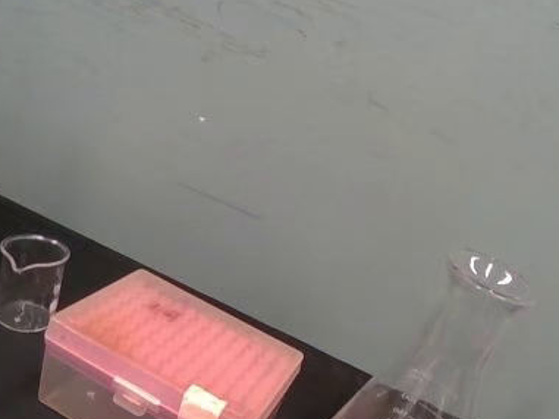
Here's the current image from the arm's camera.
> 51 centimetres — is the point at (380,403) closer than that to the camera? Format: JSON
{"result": true}
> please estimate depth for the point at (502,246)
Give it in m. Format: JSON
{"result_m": 0.630}
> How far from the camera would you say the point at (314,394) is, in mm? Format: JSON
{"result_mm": 379}
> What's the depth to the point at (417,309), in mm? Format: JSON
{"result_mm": 678}
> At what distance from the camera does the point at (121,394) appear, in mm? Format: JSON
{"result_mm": 267}
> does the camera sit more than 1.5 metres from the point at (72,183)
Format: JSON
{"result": false}
